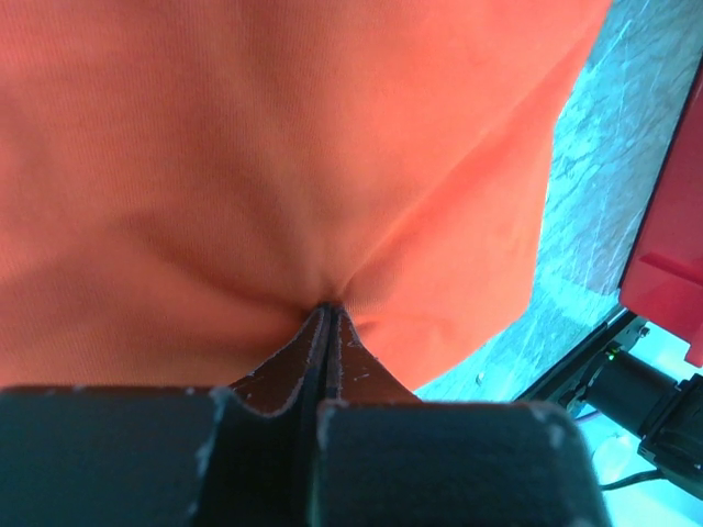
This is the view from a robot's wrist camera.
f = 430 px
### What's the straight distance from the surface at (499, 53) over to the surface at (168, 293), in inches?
Just about 4.8 in.

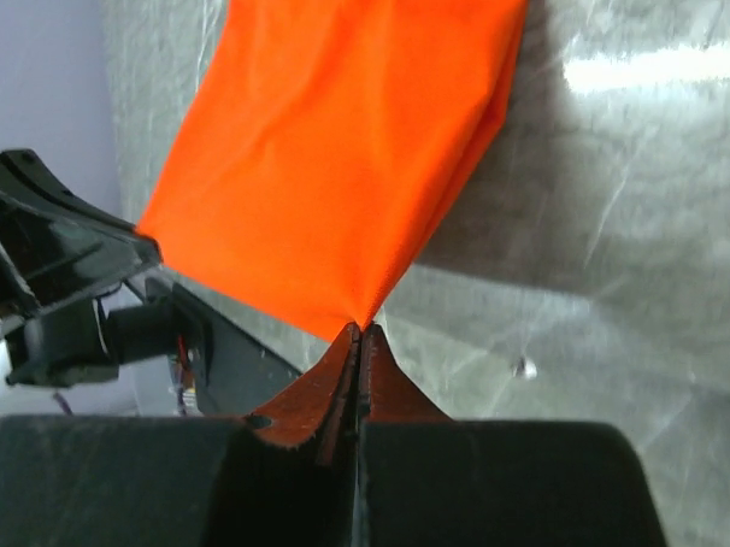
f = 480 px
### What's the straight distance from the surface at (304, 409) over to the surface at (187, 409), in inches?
Just about 20.9 in.

